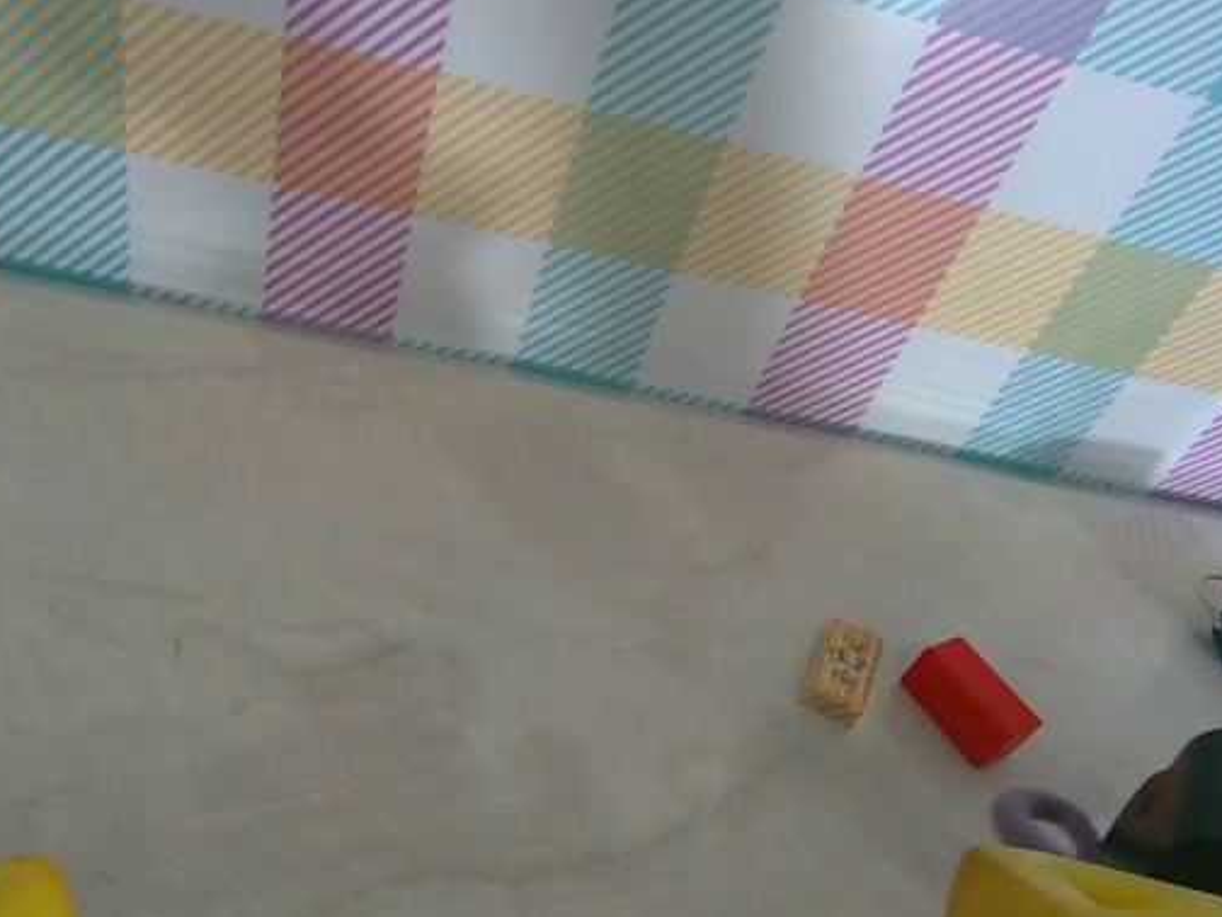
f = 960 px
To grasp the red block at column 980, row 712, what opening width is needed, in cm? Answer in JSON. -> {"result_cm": 3.9}
